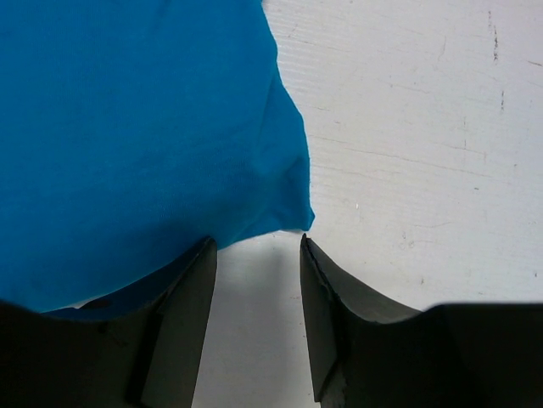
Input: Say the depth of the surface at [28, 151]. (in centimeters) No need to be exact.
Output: 12 cm.
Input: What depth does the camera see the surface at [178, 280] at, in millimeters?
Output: 92 mm.
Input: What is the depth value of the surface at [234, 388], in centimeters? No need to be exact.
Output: 17 cm.
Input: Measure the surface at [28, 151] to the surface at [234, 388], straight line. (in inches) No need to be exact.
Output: 6 in.
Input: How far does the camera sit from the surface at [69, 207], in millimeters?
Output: 119 mm.
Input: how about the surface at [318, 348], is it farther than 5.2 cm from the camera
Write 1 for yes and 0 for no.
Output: 1
